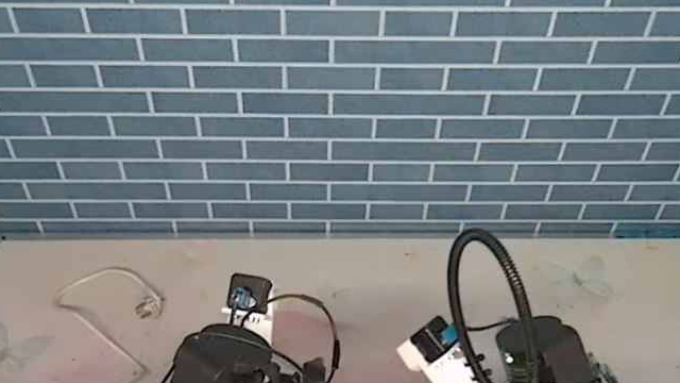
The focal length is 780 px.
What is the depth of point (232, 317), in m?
0.646
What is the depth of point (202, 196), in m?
1.224
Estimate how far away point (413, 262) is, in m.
1.220
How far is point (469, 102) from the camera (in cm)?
108.8
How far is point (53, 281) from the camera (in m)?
1.186
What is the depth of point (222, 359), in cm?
56.3
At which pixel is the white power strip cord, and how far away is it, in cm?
(154, 300), 113.7 cm
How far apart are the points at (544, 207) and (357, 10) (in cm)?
45.3
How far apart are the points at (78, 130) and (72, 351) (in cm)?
31.7
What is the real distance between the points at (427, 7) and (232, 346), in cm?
61.3
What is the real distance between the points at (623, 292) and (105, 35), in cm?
83.5
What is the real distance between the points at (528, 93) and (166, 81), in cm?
49.7
